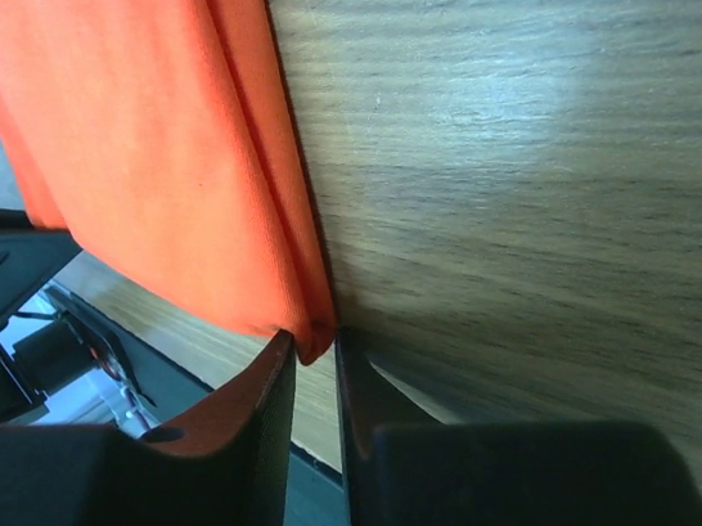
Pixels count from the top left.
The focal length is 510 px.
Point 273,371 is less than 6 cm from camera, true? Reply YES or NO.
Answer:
NO
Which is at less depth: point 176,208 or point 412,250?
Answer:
point 412,250
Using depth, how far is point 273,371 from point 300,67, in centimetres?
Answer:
around 6.3 cm
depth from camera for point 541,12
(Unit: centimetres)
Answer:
around 6.7 cm
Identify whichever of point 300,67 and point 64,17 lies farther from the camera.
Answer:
point 64,17
